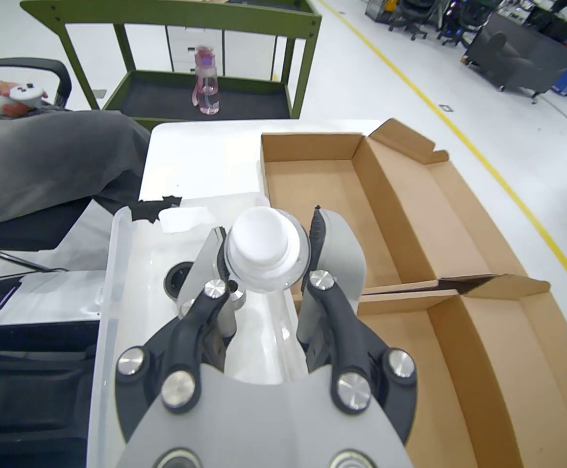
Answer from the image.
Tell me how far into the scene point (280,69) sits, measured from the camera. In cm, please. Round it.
198cm
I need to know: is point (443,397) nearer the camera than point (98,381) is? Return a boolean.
false
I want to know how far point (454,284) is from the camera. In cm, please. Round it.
32cm
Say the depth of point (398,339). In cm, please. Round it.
34cm
